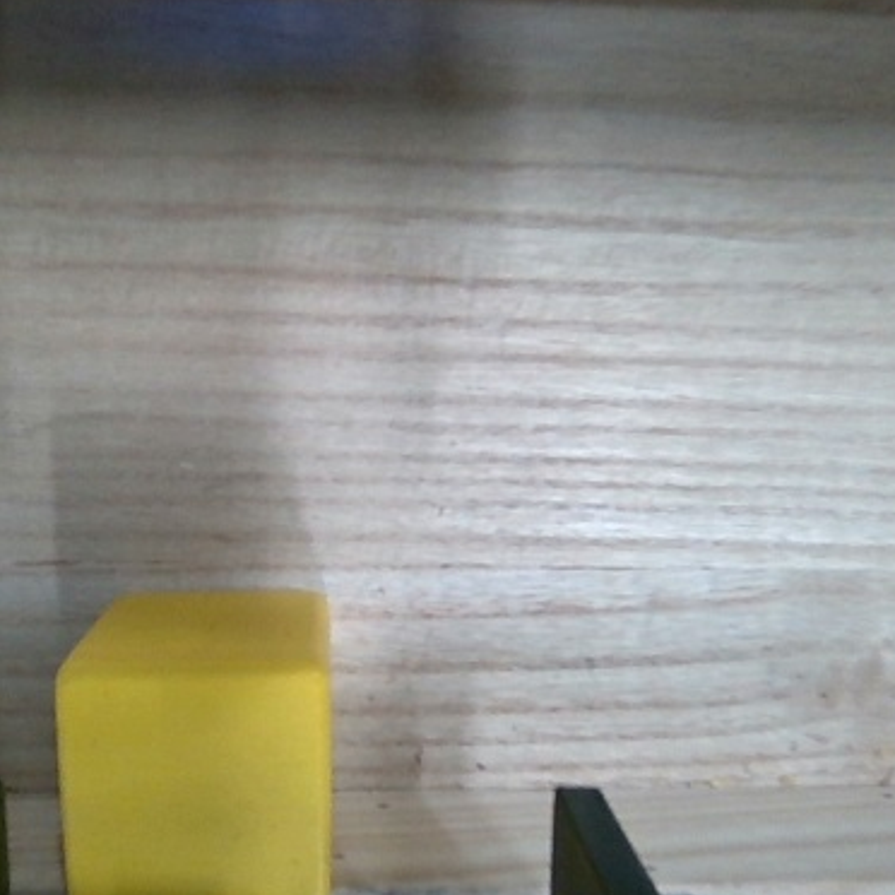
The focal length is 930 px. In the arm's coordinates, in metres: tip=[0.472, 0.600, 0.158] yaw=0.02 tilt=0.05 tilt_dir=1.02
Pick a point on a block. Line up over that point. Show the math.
Block: pixel (196, 751)
Where the gripper would land: (289, 803)
Gap right in the image ≈ -0.016 m
Gap up in the image ≈ 0.010 m
Image right, in the arm's axes = (cos(yaw), sin(yaw)) = (cos(0.02), sin(0.02)) = (1.000, 0.020)
Image up, in the arm's axes = (-sin(yaw), cos(yaw)) = (-0.020, 1.000)
Move = gap right * image right + gap up * image up = -0.016 * (1.000, 0.020) + 0.010 * (-0.020, 1.000) = (-0.016, 0.010) m
Goal = tip + move = (0.472, 0.600) + (-0.016, 0.010) = (0.456, 0.610) m
Length of the move = sqrt((-0.016)^2 + 0.010^2) = 0.019 m
Lined up before moving (within 0.02 m)? 0.019 < 0.02, so yes
